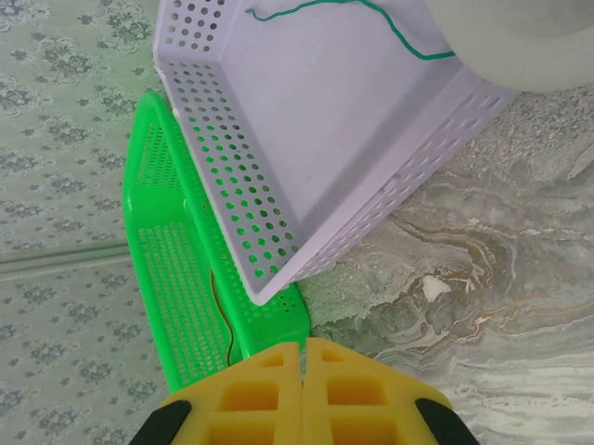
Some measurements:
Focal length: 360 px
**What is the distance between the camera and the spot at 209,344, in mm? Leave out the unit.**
516

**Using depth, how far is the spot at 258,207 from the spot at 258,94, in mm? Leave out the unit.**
134

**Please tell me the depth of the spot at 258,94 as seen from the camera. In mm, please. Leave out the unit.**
400

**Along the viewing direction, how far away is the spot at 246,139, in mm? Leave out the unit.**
404

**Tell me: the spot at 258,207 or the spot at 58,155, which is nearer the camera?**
spot at 258,207

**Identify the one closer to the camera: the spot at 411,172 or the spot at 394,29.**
spot at 411,172

